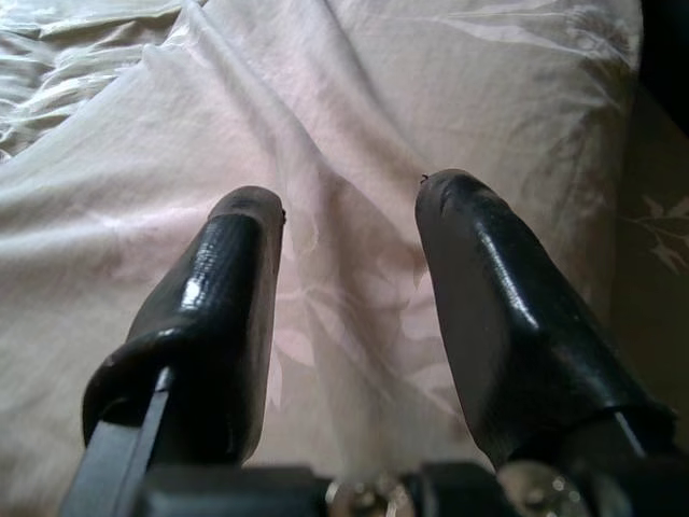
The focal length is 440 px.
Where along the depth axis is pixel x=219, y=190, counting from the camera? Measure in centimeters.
21.4 cm

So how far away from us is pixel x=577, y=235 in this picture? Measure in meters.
0.201 m

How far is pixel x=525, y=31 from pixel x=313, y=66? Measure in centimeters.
13.5 cm

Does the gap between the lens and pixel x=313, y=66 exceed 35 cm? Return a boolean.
false

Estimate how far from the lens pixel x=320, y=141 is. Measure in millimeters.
223 mm

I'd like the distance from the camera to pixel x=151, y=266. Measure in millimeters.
191 mm

